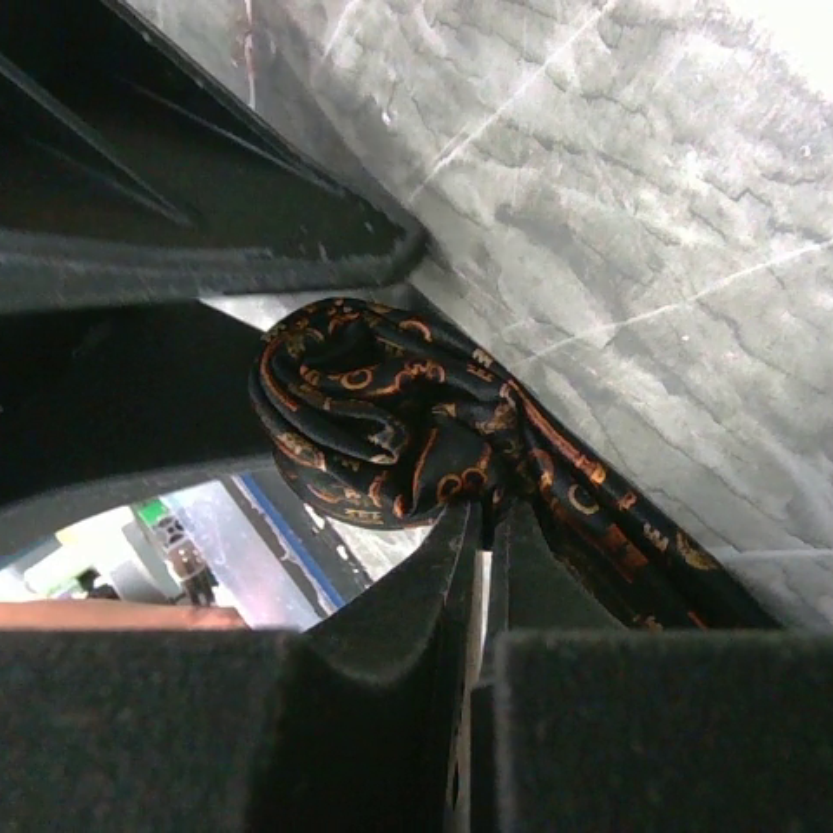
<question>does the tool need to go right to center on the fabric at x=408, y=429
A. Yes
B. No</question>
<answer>B. No</answer>
